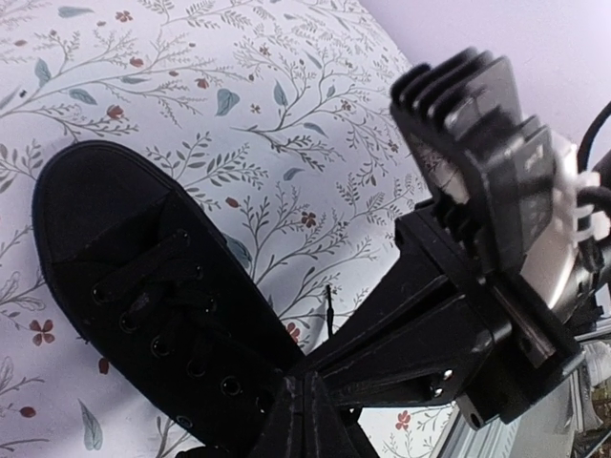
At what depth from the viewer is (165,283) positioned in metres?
0.125

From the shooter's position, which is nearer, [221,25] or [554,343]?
[554,343]

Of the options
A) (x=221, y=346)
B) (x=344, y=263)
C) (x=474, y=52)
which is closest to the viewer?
(x=474, y=52)

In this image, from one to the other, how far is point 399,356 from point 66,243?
5.29 inches

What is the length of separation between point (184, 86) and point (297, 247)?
0.150 m

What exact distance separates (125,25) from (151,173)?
0.560 feet

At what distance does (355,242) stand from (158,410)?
0.193 metres

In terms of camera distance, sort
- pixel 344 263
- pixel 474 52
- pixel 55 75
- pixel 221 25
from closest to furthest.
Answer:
pixel 474 52, pixel 55 75, pixel 344 263, pixel 221 25

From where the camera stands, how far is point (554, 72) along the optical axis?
0.414 metres

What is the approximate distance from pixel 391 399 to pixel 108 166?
6.32 inches

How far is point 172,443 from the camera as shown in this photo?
5.30 inches

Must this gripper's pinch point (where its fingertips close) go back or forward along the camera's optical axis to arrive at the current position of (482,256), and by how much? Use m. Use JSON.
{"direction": "back", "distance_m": 0.020}

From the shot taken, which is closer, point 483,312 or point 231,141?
point 483,312

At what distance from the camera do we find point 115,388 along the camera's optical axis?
0.428 feet

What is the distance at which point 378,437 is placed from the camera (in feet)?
0.681

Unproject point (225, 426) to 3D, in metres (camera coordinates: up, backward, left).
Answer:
(-0.085, -0.116, 0.032)

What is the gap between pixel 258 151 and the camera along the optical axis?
0.242m

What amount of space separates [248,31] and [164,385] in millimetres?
320

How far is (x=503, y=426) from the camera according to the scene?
1.017 feet

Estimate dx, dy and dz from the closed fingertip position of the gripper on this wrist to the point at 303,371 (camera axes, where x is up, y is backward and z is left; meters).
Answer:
(-0.003, -0.020, 0.000)

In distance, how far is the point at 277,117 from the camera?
10.55 inches

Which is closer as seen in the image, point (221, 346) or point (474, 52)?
point (474, 52)

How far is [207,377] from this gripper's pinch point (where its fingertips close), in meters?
0.048

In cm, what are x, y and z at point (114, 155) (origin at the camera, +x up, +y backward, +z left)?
(3.2, -13.1, 8.7)

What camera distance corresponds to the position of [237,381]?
0.398 feet

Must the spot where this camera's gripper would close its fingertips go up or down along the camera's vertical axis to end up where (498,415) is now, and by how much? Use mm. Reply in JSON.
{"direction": "down", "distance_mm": 29}

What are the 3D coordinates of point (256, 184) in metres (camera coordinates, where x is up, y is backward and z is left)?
(0.029, -0.230, 0.033)
